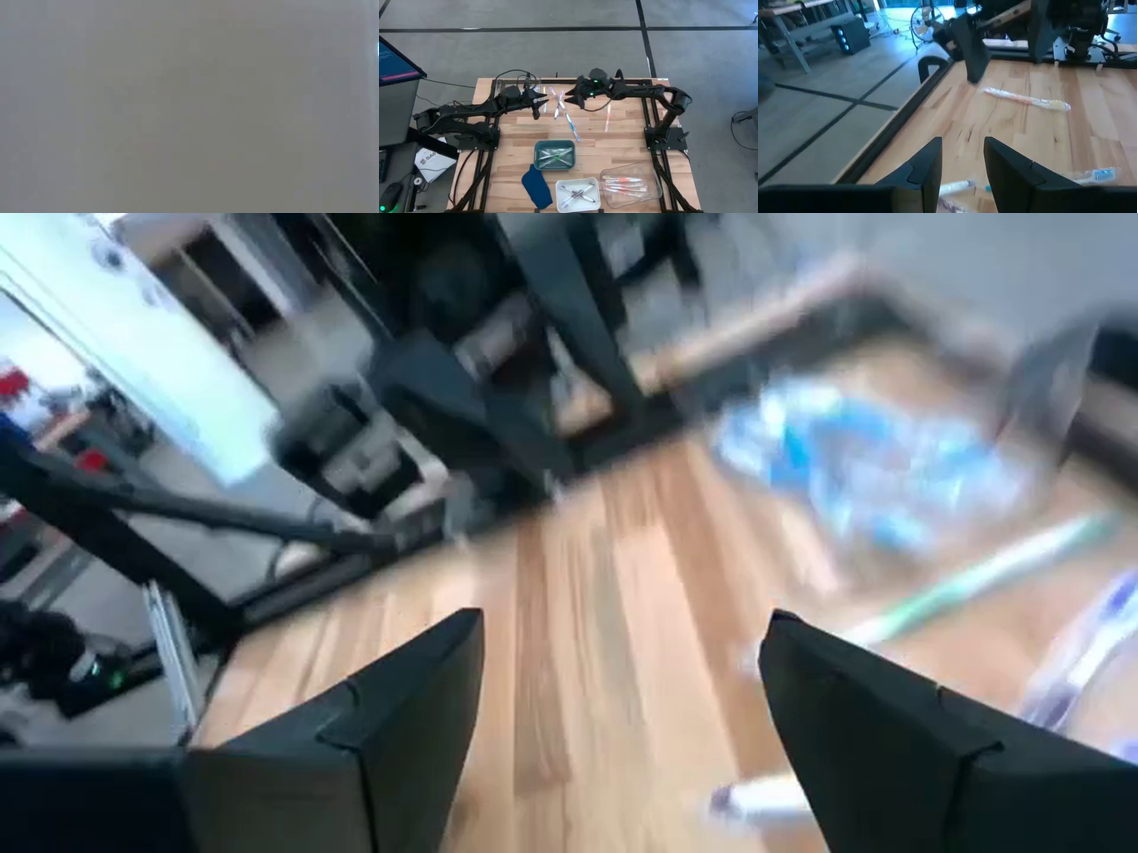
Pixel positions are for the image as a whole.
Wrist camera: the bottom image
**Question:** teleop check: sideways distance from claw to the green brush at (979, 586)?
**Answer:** Right by 19.9 cm.

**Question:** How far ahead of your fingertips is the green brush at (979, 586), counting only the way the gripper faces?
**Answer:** 17.0 cm.

